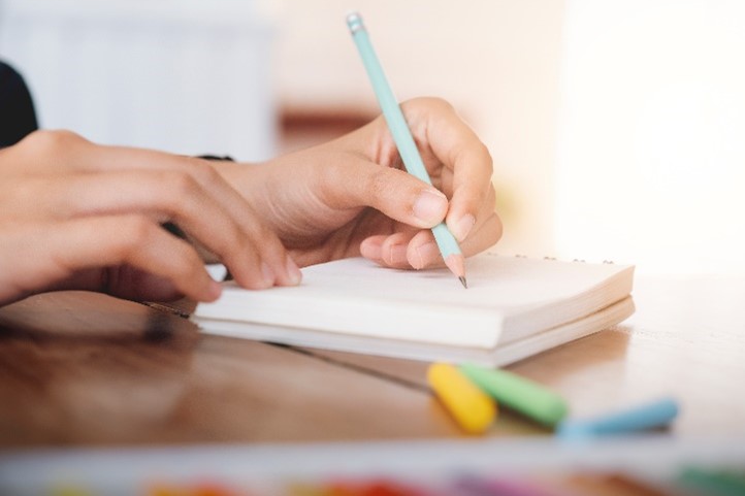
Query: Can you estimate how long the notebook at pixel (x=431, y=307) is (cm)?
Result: 16.5 centimeters
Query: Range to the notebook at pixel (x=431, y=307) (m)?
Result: 0.499 meters
